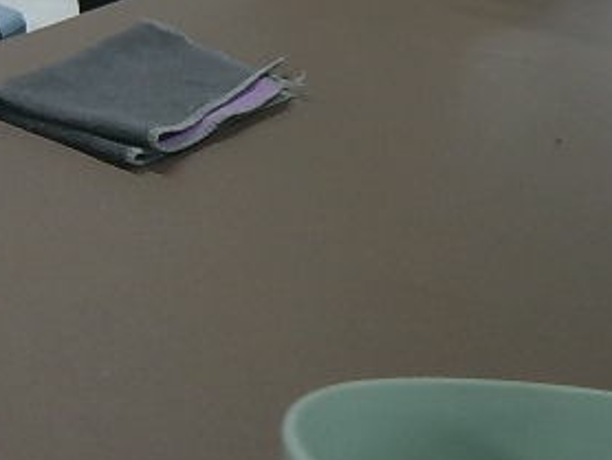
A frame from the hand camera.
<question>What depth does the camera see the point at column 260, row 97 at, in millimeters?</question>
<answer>Approx. 568 mm</answer>
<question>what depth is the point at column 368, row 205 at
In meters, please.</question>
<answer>Approx. 0.485 m</answer>
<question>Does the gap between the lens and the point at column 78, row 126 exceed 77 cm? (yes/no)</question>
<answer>No</answer>
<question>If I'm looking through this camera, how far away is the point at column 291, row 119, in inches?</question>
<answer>Approx. 22.1 in</answer>
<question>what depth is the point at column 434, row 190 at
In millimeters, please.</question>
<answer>Approx. 496 mm</answer>
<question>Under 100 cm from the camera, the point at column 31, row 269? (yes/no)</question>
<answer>Yes</answer>
